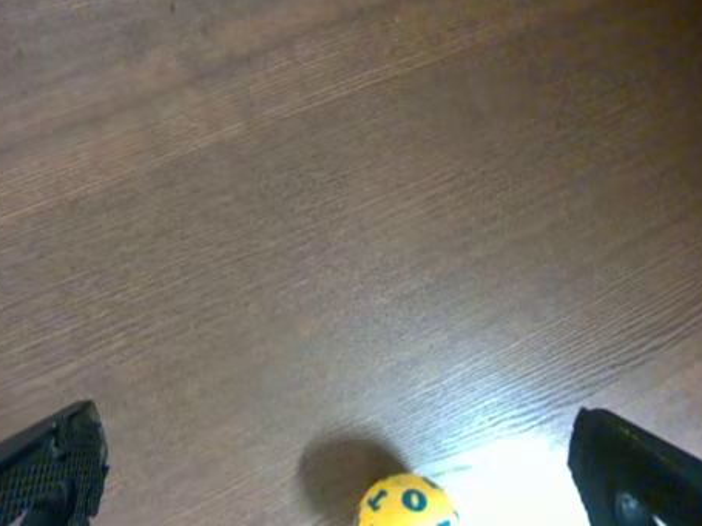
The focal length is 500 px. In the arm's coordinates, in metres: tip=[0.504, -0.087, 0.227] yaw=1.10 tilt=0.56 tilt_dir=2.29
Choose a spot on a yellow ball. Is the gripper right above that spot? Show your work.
Yellow ball: pixel (405, 502)
Spot straight below the gripper: (261, 330)
Gap right in the picture ≈ 0.079 m
Gap up in the picture ≈ -0.094 m
Picture right, in the arm's axes = (cos(yaw), sin(yaw)) = (cos(1.10), sin(1.10)) = (0.454, 0.891)
Picture up, in the arm's axes = (-sin(yaw), cos(yaw)) = (-0.891, 0.454)
Move = gap right · picture right + gap up · picture up = 0.079 · (0.454, 0.891) + (-0.094) · (-0.891, 0.454) = (0.120, 0.028) m
Goal = tip + move = (0.504, -0.087) + (0.120, 0.028) = (0.624, -0.059) m
Distance to move = √(0.120² + 0.028²) = 0.123 m
Lined up (within 0.02 m)? 0.123 ≥ 0.02, so no
